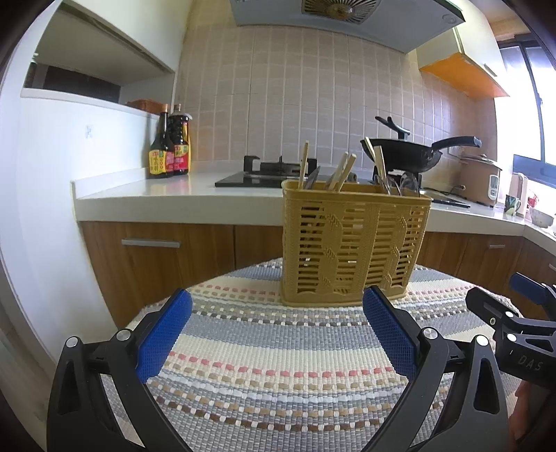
> How much is the distance from the white kitchen counter at x=174, y=195 to the tan plastic utensil basket at x=351, y=243? No need to be exact.
The tan plastic utensil basket at x=351, y=243 lies at a distance from the white kitchen counter at x=174, y=195 of about 29 centimetres.
> Does the tan plastic utensil basket at x=351, y=243 fall at a range of less than 11 centimetres from the camera? Yes or no?
no
> Could you tell me how far apart the striped woven cloth at x=278, y=365 and the point at x=454, y=273 really are? No need to be exact.
The real-world distance between the striped woven cloth at x=278, y=365 and the point at x=454, y=273 is approximately 58 centimetres.
> the depth at the point at x=301, y=372? No need to be exact.
The range from the camera to the point at x=301, y=372 is 17 centimetres.
> What is the depth value of the point at x=164, y=397? No need to be exact.
The point at x=164, y=397 sits 12 centimetres from the camera.
